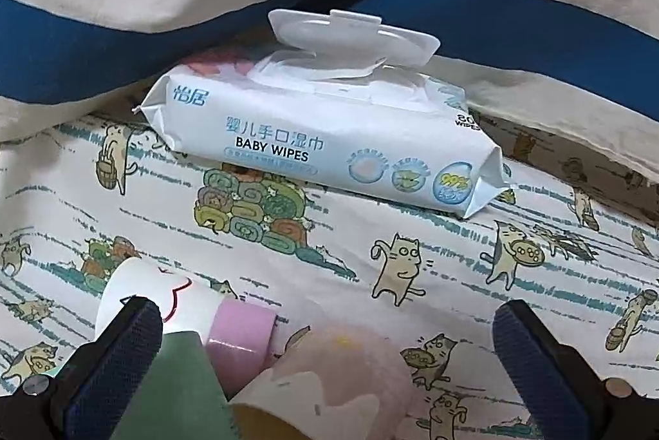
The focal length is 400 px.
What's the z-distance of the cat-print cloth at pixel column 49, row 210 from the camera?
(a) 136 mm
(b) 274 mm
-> b
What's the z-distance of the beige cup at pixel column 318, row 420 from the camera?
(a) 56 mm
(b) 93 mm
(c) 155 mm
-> c
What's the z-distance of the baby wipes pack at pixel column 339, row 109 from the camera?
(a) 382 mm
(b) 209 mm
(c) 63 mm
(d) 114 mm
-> b
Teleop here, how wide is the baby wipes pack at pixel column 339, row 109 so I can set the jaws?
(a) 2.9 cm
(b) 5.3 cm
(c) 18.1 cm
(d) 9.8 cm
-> d
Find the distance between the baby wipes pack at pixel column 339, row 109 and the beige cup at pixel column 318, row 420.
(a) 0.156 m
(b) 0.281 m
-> a
